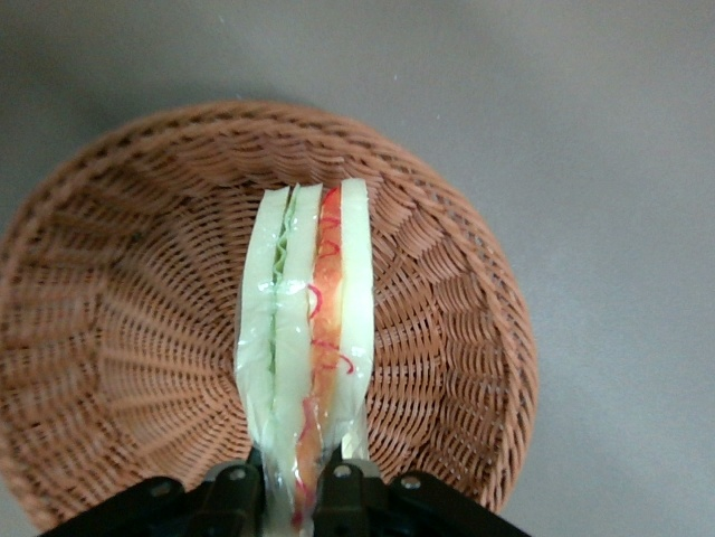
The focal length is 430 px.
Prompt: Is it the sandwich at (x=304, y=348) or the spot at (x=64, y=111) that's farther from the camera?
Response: The spot at (x=64, y=111).

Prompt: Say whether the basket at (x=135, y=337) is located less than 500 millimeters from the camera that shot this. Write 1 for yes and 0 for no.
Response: 1

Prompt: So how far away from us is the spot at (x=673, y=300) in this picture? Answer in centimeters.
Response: 26.6 centimeters.

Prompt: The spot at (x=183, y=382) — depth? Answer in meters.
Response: 0.264 meters.

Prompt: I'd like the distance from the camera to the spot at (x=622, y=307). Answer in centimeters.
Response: 26.8 centimeters.

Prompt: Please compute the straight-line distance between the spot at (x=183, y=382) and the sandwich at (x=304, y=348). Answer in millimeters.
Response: 159 millimeters.

